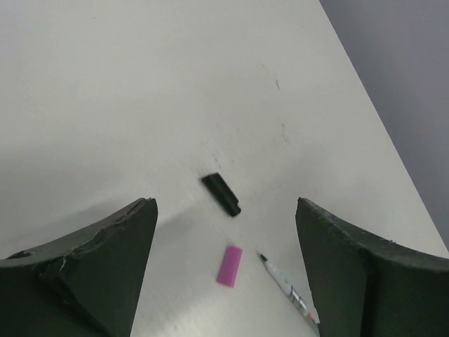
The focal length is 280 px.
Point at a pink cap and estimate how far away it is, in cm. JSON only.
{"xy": [226, 276], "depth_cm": 21.0}
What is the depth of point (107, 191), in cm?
18.9
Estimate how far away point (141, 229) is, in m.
0.125
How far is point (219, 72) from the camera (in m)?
0.263
